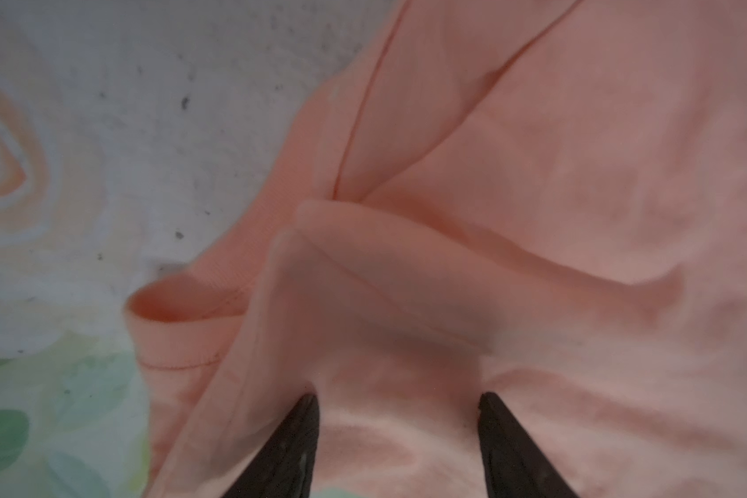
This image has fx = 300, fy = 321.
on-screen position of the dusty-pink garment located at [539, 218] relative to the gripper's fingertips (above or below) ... Above
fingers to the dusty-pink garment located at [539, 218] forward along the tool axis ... 1.8 centimetres
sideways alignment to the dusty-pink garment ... Right 4.1 centimetres
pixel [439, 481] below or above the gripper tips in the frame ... Below
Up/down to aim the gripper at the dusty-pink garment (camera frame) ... Up
